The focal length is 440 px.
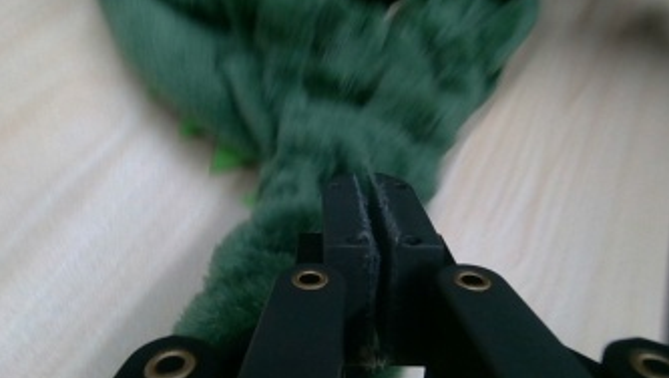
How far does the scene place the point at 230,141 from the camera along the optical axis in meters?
0.164

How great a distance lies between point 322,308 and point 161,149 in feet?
0.393

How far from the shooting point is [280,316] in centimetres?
6.4

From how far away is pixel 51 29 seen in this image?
0.173 metres

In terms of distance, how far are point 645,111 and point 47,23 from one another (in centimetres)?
29.8

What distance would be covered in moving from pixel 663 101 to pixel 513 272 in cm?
15.8

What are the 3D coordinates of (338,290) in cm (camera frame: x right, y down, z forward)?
(0.1, 1.6, 7.0)

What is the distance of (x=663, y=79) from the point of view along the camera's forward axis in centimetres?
25.7

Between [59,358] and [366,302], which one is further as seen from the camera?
[59,358]

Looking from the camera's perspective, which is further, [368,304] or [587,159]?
[587,159]

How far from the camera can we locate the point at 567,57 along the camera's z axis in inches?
9.63

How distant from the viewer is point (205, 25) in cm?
17.1

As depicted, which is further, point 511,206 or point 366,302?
point 511,206

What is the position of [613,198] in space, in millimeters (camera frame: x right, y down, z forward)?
(132, 4, 208)

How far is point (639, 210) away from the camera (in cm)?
20.8

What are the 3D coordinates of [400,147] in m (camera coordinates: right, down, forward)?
(0.025, -0.016, 0.166)

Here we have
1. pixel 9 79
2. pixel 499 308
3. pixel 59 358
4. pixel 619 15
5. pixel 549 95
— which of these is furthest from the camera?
pixel 619 15

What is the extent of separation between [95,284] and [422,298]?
0.109 m

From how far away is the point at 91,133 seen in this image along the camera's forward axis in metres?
0.158

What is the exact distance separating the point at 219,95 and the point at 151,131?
30 millimetres

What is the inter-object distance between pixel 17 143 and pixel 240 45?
87mm

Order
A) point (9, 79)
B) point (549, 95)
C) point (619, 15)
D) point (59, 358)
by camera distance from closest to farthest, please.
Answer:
point (59, 358), point (9, 79), point (549, 95), point (619, 15)

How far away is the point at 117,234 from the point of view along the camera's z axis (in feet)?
0.478
